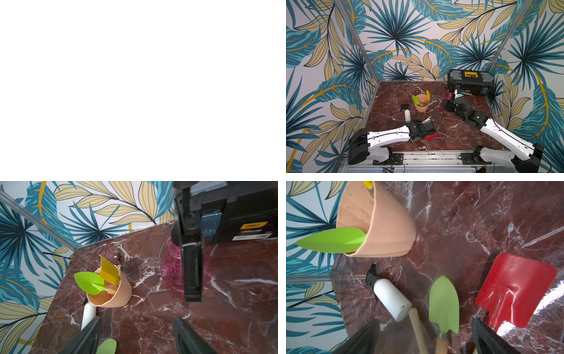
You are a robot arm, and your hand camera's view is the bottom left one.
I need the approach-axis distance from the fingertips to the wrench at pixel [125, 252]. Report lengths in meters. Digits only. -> 0.433
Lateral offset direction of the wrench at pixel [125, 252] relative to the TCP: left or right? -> left
